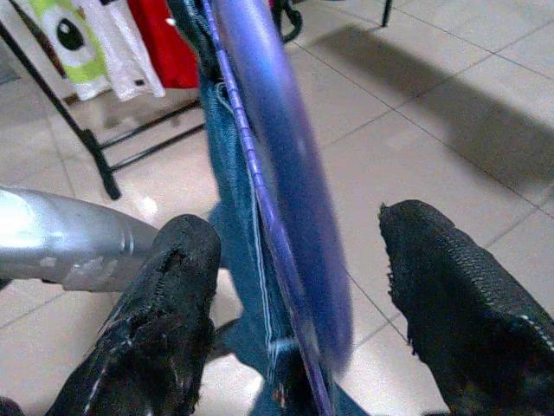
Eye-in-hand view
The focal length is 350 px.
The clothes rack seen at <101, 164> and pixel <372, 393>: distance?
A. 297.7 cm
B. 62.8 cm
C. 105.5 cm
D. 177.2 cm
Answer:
C.
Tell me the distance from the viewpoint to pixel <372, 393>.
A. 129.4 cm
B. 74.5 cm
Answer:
B.
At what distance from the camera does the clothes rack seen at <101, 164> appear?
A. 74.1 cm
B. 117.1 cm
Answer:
B.
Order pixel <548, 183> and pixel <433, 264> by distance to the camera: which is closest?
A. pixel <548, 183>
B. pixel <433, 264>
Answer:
B.
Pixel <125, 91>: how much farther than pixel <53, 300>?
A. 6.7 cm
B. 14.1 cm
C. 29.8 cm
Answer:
B.
